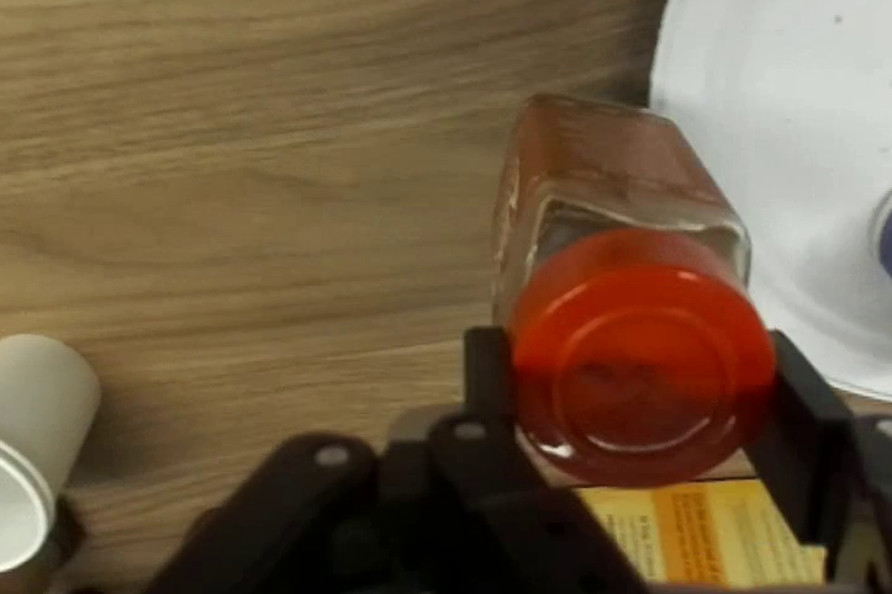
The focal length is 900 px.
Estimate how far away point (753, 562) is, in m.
0.313
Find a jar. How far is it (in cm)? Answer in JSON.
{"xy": [621, 239], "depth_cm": 14.9}
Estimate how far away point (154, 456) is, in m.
0.364
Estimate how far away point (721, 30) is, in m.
0.255
